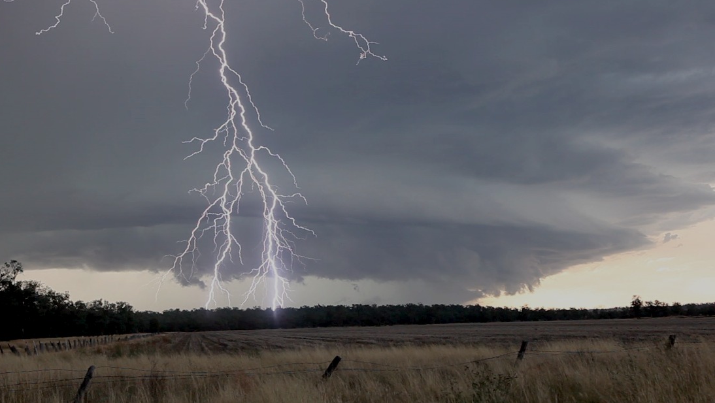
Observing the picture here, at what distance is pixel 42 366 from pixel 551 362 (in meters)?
17.3

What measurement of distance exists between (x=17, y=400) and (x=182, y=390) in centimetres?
279

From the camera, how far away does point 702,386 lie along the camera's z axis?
832 cm

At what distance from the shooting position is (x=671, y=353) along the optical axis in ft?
41.8

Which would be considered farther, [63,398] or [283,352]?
[283,352]

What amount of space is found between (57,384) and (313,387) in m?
5.79

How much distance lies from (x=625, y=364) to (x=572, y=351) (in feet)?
13.0

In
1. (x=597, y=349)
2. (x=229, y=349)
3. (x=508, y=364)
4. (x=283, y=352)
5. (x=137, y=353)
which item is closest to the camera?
(x=508, y=364)

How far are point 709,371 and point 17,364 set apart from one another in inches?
768

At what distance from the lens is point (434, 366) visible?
44.6 feet

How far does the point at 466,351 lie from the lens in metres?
19.9

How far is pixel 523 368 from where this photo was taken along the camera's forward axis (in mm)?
11786

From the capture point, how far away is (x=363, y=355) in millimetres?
19835

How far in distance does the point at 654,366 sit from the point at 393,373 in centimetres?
526

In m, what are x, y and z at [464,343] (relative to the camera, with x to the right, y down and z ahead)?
(5.80, 7.76, 30.41)

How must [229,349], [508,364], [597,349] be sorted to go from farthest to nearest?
[229,349] → [597,349] → [508,364]

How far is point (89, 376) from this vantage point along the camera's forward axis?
994cm

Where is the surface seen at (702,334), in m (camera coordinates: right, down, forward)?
(22.89, 8.86, 36.90)

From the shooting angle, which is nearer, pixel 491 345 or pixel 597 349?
pixel 597 349

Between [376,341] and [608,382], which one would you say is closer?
[608,382]

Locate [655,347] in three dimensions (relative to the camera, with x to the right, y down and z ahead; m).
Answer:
(7.33, 3.61, 13.68)

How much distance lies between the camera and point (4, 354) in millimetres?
27771

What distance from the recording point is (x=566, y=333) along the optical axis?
1822 inches
